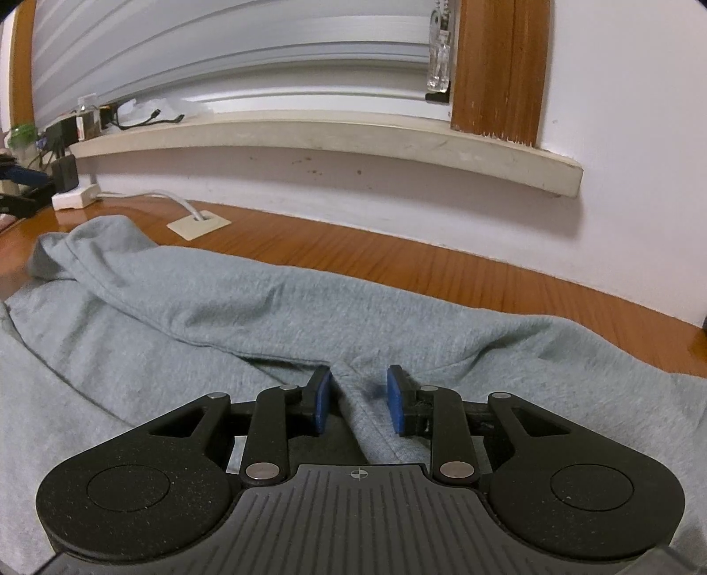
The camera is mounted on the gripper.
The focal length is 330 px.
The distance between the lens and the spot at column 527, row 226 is 271 millimeters.
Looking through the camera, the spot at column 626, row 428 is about 113 millimeters away.
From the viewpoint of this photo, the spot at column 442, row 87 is 267 millimeters away.
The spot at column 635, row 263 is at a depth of 240 millimeters.
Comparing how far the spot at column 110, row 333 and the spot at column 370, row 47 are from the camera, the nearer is the spot at column 110, row 333.
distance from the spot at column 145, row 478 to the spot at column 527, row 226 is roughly 311 millimeters
